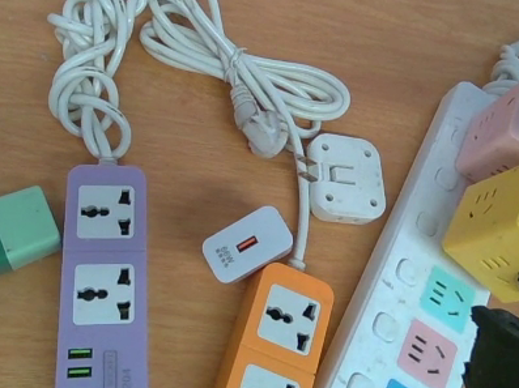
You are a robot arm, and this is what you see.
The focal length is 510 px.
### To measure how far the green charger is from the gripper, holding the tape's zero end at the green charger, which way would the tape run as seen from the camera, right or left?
Right

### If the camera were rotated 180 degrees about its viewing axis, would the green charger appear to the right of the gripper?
Yes

